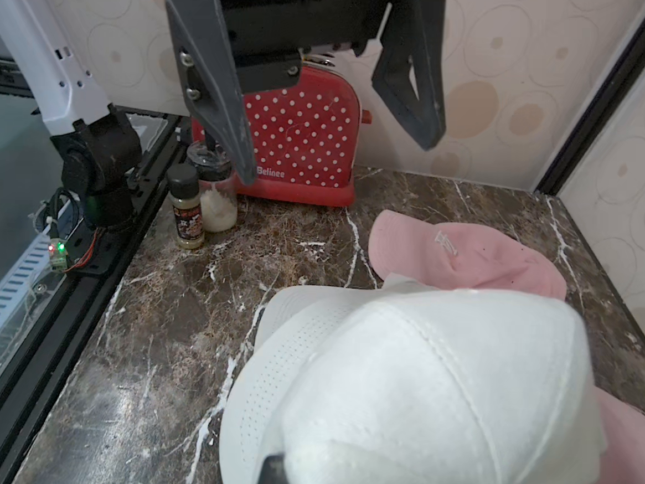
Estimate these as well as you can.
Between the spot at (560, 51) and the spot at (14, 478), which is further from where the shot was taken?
The spot at (560, 51)

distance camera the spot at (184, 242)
Around 50.4 cm

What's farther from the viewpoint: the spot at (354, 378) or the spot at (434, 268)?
The spot at (434, 268)

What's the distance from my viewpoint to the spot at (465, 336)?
Around 9.3 cm

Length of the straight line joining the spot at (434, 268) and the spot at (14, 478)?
Around 48.3 cm

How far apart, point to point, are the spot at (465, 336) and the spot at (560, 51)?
Around 75.7 cm

